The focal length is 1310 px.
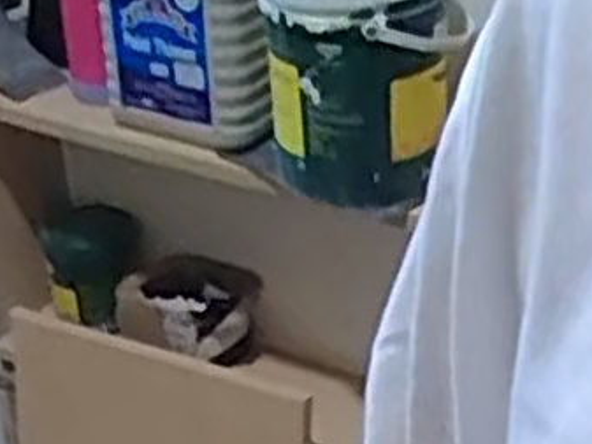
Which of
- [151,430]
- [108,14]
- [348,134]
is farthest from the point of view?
[151,430]

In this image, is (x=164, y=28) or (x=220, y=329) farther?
(x=220, y=329)

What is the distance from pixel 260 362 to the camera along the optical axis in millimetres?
1505

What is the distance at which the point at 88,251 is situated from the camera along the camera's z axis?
1.543m

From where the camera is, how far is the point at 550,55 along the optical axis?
0.878ft

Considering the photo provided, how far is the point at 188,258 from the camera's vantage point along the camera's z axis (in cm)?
154.1

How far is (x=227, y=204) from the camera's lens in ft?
4.420

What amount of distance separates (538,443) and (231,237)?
1159 mm

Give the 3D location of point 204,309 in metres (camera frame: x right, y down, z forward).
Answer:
(-0.104, 0.100, 1.505)

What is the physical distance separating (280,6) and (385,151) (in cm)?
15.4

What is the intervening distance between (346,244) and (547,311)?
0.987m

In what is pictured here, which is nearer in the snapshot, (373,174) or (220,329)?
(373,174)

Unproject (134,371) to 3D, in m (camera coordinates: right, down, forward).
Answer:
(-0.177, 0.165, 1.456)

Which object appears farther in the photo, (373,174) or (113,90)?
(113,90)

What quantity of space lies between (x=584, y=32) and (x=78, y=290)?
1.333 meters

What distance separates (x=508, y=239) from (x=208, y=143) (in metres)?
0.994

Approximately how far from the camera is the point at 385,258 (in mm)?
1229

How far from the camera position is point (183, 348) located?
4.857 ft

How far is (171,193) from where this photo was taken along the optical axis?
1.405m

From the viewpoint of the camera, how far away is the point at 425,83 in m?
1.127

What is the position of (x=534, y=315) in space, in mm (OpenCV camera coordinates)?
(50, 19, 268)

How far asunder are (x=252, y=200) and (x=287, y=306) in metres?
0.216

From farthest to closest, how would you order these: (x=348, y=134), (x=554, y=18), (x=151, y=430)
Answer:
(x=151, y=430) > (x=348, y=134) > (x=554, y=18)
